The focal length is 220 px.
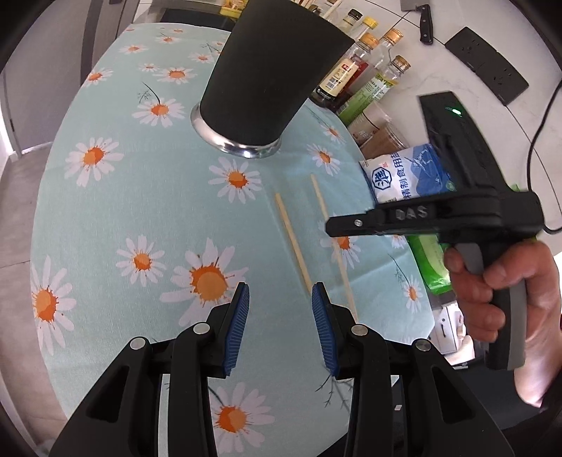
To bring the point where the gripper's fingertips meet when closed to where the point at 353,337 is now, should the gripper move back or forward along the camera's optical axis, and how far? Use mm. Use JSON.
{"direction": "back", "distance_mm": 59}

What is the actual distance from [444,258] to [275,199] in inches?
6.51

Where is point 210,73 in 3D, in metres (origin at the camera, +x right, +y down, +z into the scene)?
(-0.118, -0.266, 0.270)

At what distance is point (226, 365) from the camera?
66 mm

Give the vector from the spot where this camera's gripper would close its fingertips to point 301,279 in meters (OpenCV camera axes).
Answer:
(0.017, 0.005, 0.060)

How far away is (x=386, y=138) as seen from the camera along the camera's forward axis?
1.066 ft

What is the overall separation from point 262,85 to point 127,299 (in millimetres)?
198

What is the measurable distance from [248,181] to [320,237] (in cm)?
9.4

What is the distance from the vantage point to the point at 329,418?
141mm

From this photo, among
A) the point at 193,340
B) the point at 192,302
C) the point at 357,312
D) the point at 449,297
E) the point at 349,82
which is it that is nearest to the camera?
the point at 193,340

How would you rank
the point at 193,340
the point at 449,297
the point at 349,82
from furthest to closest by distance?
the point at 349,82, the point at 449,297, the point at 193,340

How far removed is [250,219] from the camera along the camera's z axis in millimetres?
192

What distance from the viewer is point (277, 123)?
207mm

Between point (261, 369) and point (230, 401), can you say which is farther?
point (261, 369)

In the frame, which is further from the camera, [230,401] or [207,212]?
[207,212]

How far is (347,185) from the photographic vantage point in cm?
30.1

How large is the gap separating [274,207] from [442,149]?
0.16m

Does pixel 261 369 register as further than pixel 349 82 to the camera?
No

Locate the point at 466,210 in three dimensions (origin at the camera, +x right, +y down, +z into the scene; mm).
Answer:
(99, -13, 85)

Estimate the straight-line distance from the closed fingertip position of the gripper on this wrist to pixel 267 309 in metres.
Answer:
0.04

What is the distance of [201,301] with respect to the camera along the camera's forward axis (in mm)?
141

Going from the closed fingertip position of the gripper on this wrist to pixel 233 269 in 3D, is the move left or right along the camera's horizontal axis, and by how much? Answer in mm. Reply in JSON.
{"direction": "left", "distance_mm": 38}

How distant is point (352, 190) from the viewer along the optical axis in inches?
11.85

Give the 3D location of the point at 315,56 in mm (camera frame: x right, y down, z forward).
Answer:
(28, -148, 132)

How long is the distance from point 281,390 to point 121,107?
0.33 metres

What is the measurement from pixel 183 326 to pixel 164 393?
0.173ft

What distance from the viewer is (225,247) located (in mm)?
169
